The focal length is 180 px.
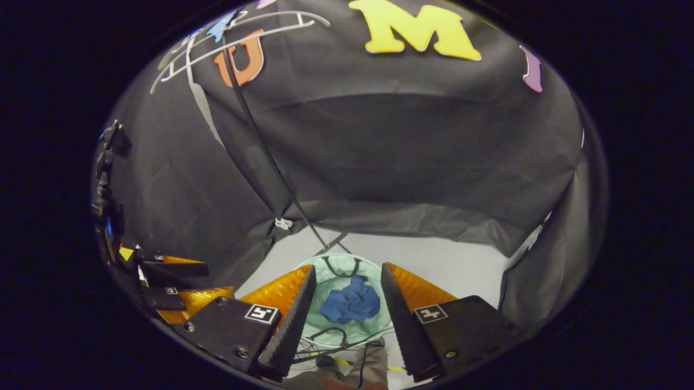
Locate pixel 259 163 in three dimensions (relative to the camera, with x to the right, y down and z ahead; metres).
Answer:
(-0.438, -0.203, 0.754)

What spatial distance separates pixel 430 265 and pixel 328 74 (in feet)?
2.706

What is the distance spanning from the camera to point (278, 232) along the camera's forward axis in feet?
3.326

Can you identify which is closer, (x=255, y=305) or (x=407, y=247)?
(x=255, y=305)

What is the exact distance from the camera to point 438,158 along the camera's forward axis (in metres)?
0.511

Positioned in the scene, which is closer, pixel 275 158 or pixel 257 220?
pixel 275 158

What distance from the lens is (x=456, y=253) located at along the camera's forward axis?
0.572 meters

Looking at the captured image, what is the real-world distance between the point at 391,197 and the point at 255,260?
891mm

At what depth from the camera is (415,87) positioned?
349 millimetres

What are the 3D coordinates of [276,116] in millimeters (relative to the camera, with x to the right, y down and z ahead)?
(-261, -344, 523)

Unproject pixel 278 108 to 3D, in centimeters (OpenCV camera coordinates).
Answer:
(-24.5, -36.3, 49.5)

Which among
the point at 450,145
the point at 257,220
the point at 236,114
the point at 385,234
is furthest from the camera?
the point at 257,220

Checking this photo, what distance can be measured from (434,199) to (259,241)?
101.4 centimetres

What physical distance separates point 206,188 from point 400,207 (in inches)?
38.09

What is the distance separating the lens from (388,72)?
13.12 inches

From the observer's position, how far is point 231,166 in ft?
2.464

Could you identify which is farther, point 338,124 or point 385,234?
point 385,234

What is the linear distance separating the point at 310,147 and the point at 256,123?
0.263 metres

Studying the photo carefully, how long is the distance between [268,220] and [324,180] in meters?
0.540

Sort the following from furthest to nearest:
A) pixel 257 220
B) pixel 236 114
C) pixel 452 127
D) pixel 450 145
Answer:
pixel 257 220 > pixel 236 114 > pixel 450 145 > pixel 452 127

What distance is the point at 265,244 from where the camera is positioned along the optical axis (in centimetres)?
96.0

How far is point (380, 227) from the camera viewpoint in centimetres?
81.4

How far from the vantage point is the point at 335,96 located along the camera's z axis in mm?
432
